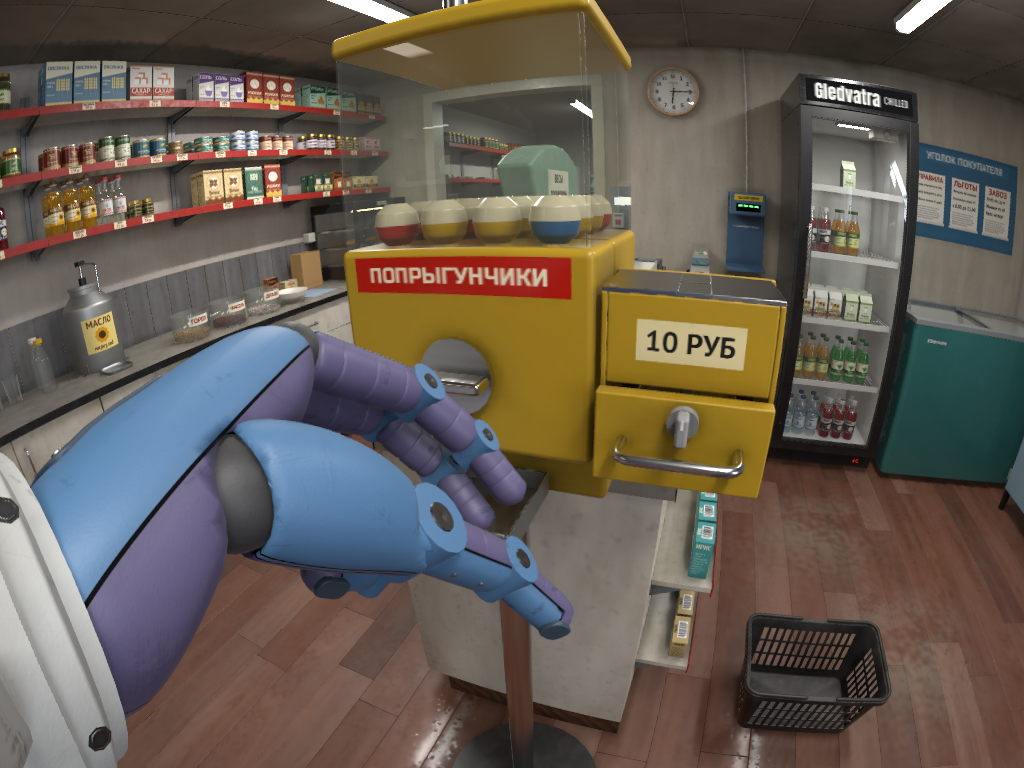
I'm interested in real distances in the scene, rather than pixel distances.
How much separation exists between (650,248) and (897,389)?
1.628m

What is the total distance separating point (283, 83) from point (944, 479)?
4.279 metres

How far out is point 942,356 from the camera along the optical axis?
1.790 metres

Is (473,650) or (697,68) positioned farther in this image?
(697,68)

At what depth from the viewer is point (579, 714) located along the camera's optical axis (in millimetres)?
1139

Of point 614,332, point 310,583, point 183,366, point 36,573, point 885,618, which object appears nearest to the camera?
point 36,573

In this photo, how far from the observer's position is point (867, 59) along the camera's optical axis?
1.841m

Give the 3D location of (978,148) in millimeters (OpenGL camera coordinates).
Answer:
(2746, 1386, -1772)

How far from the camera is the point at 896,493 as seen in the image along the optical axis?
1.983m

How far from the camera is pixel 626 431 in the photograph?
1.346 feet

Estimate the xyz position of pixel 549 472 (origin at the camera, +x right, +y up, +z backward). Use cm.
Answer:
(4.5, -10.5, -58.5)

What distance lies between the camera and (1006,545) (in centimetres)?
143.5

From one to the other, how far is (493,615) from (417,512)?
1.109 m

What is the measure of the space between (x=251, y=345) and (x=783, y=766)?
1.543 meters

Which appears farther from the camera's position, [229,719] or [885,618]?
[885,618]

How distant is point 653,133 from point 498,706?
2.863 meters

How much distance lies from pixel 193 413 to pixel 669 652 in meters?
1.250

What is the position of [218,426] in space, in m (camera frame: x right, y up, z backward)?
(-0.052, -0.008, -0.078)

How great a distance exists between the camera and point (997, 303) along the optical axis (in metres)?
2.022

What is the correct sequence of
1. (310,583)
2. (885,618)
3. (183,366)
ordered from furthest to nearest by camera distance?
(885,618) → (310,583) → (183,366)

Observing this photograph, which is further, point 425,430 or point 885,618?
point 885,618

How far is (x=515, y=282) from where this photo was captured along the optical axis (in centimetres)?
41.8

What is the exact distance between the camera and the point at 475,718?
3.932ft
